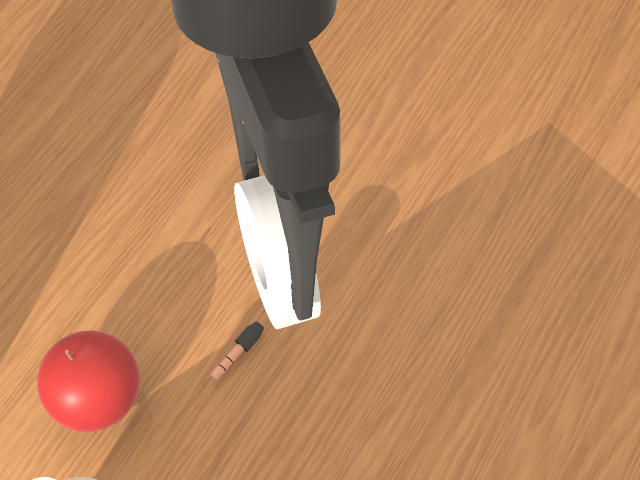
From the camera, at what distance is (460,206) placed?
2.606ft

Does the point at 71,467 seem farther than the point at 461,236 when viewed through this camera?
No

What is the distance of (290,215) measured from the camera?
38.3 cm

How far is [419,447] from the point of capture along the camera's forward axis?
0.693m

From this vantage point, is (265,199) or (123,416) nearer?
(265,199)

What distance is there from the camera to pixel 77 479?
606 millimetres

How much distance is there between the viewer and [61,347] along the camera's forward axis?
0.712 meters

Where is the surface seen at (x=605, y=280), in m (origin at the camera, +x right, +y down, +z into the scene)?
(0.195, 0.028, 0.738)

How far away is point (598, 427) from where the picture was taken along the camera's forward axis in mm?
680

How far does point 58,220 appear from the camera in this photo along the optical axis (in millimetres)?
855

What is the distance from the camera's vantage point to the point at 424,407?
0.708 m

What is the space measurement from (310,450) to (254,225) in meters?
0.285

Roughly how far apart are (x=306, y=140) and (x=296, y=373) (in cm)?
41.5

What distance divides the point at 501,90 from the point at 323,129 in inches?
20.99

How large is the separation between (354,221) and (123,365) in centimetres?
20.5

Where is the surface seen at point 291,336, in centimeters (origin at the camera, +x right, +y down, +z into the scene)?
(-2.0, 6.8, 75.7)

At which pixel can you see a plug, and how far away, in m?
(242,344), 0.747 m

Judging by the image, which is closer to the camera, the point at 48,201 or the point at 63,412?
the point at 63,412
